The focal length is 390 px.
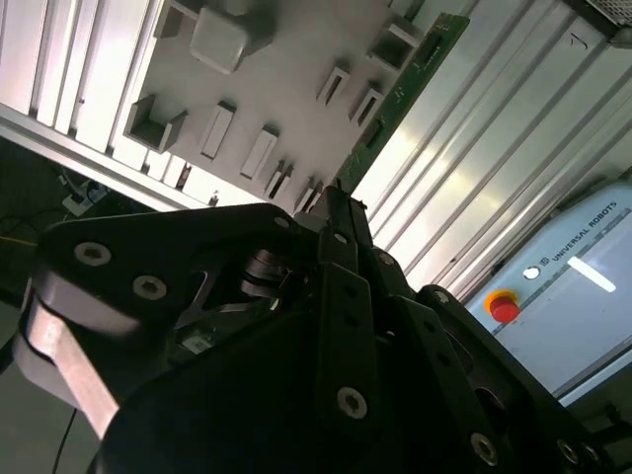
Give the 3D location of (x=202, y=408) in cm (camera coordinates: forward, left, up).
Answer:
(6.0, 1.7, -2.7)

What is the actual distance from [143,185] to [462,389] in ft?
1.389

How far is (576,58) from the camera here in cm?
34.7

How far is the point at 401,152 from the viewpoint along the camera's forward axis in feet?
1.309

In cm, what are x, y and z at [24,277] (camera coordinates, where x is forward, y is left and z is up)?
(160.2, 120.3, -18.2)

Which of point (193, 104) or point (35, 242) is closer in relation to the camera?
point (193, 104)

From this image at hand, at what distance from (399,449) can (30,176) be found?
1.645 metres

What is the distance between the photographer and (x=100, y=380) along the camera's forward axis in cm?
6.6

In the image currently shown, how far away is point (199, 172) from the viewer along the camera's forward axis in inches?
16.54

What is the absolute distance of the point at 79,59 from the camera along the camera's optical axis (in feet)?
1.203

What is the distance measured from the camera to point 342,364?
0.073 metres

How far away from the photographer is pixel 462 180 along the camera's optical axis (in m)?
0.411

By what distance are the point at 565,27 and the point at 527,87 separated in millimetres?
53

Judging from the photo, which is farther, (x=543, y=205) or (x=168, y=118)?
(x=543, y=205)

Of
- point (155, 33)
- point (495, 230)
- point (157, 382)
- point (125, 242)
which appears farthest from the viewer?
point (495, 230)

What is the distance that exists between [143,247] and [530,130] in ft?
1.323

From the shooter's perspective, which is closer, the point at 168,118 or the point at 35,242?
the point at 168,118

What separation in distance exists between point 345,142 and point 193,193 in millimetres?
177

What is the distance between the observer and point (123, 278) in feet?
0.241

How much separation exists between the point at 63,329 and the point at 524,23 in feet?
1.316

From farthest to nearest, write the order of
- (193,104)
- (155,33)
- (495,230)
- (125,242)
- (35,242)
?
1. (35,242)
2. (495,230)
3. (193,104)
4. (155,33)
5. (125,242)

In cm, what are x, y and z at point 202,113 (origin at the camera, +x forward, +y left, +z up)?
(37.9, 10.9, 11.8)

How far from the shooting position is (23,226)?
1458 mm
